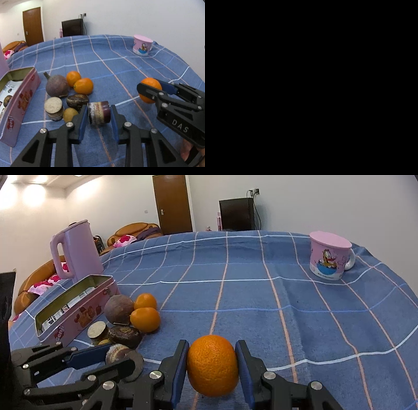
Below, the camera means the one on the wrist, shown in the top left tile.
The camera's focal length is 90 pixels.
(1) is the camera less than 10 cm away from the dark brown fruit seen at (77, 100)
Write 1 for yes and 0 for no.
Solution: 0
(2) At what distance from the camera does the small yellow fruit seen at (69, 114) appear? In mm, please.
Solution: Roughly 121 mm from the viewpoint.
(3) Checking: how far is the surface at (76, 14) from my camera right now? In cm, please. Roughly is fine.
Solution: It's roughly 142 cm from the lens.
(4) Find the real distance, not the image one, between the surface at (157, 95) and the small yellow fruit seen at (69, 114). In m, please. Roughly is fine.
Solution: Roughly 0.13 m in a straight line.
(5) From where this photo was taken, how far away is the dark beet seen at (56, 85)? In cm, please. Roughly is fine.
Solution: Its depth is about 15 cm.
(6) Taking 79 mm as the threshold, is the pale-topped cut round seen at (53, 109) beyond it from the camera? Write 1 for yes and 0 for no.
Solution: 1
